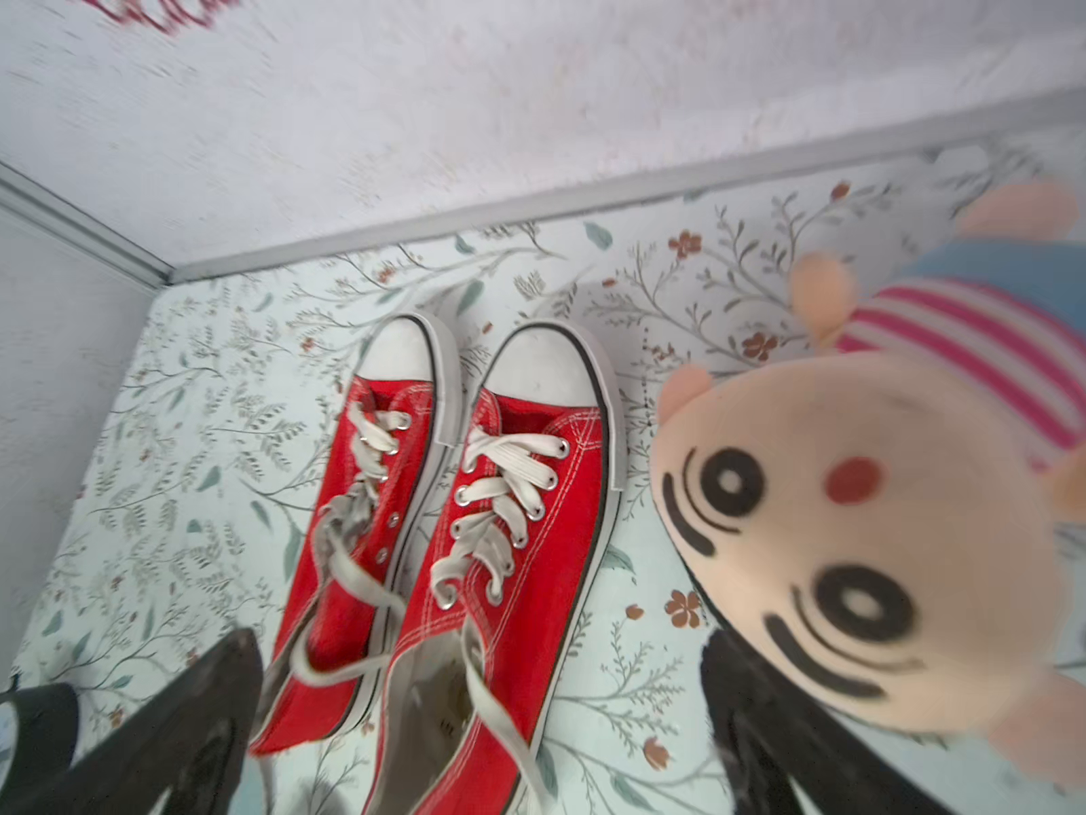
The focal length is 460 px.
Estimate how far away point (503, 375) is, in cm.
26.8
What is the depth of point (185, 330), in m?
0.52
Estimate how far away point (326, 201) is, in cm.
43.9
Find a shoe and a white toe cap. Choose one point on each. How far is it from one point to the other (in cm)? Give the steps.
Shoe: at (341, 621), depth ≈ 24.2 cm
White toe cap: at (540, 371), depth ≈ 25.6 cm
Gap in the image plane ≈ 16.4 cm
Depth gap = 25.6 − 24.2 = 1.4 cm
Distance = √(gap in the image plane² + depth gap²) = √(16.4² + 1.4²) = 16.5 cm
